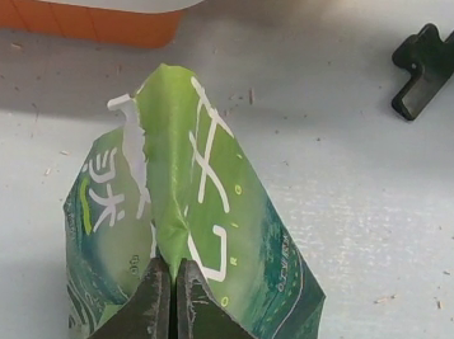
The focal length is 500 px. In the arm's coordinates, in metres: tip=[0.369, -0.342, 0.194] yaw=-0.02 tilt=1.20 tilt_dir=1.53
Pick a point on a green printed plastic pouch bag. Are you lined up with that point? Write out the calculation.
Green printed plastic pouch bag: pixel (173, 169)
Where the gripper would land if it went straight down: (173, 263)
Gap right in the image ≈ 0.000 m
Gap up in the image ≈ 0.026 m
Image right, in the arm's axes = (cos(yaw), sin(yaw)) = (cos(-0.02), sin(-0.02)) = (1.000, -0.020)
Image up, in the arm's axes = (-sin(yaw), cos(yaw)) = (0.020, 1.000)
Move = gap right × image right + gap up × image up = 0.000 × (1.000, -0.020) + 0.026 × (0.020, 1.000) = (0.001, 0.026) m
New position = tip + move = (0.369, -0.342) + (0.001, 0.026) = (0.370, -0.316) m
Distance to move = √(0.001² + 0.026²) = 0.026 m
Lined up (within 0.02 m)? 0.026 ≥ 0.02, so no
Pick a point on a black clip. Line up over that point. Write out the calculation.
Black clip: pixel (431, 60)
Where the gripper would land if it went straight down: (173, 263)
Gap right in the image ≈ 0.201 m
Gap up in the image ≈ 0.191 m
Image right, in the arm's axes = (cos(yaw), sin(yaw)) = (cos(-0.02), sin(-0.02)) = (1.000, -0.020)
Image up, in the arm's axes = (-sin(yaw), cos(yaw)) = (0.020, 1.000)
Move = gap right × image right + gap up × image up = 0.201 × (1.000, -0.020) + 0.191 × (0.020, 1.000) = (0.205, 0.187) m
New position = tip + move = (0.369, -0.342) + (0.205, 0.187) = (0.574, -0.155) m
Distance to move = √(0.205² + 0.187²) = 0.277 m
Lined up already (within 0.02 m)? 0.277 ≥ 0.02, so no
